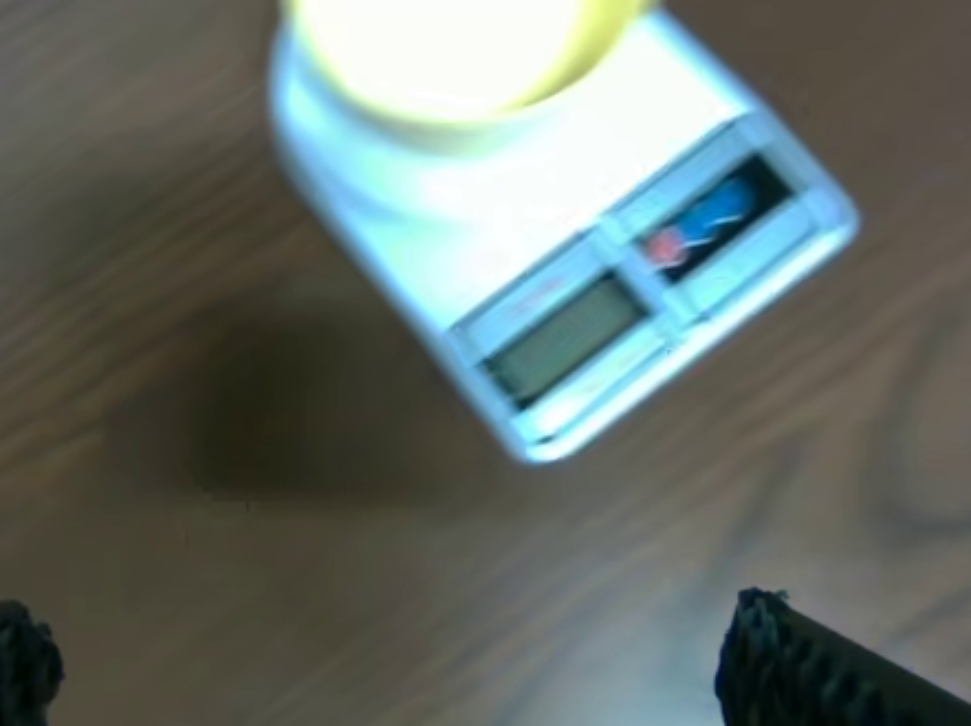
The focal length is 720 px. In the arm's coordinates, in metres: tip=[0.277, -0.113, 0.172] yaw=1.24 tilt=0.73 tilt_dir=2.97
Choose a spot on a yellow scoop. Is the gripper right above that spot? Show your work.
Yellow scoop: pixel (441, 60)
Where the gripper would land: (453, 606)
Error right in the image ~ 0.001 m
Error up in the image ~ 0.199 m
Image right, in the arm's axes = (cos(yaw), sin(yaw)) = (cos(1.24), sin(1.24)) = (0.325, 0.946)
Image up, in the arm's axes = (-sin(yaw), cos(yaw)) = (-0.946, 0.325)
Move = error right * image right + error up * image up = 0.001 * (0.325, 0.946) + 0.199 * (-0.946, 0.325) = (-0.188, 0.066) m
Goal = tip + move = (0.277, -0.113) + (-0.188, 0.066) = (0.089, -0.047) m
Length of the move = sqrt((-0.188)**2 + 0.066**2) = 0.199 m
Lined up (within 0.02 m)? 0.199 >= 0.02, so no
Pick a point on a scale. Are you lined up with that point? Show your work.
Scale: pixel (573, 254)
Where the gripper would land: (453, 606)
Error right in the image ~ 0.049 m
Error up in the image ~ 0.129 m
Image right, in the arm's axes = (cos(yaw), sin(yaw)) = (cos(1.24), sin(1.24)) = (0.325, 0.946)
Image up, in the arm's axes = (-sin(yaw), cos(yaw)) = (-0.946, 0.325)
Move = error right * image right + error up * image up = 0.049 * (0.325, 0.946) + 0.129 * (-0.946, 0.325) = (-0.106, 0.088) m
Goal = tip + move = (0.277, -0.113) + (-0.106, 0.088) = (0.171, -0.025) m
Length of the move = sqrt((-0.106)**2 + 0.088**2) = 0.138 m
Lined up (within 0.02 m)? 0.138 >= 0.02, so no
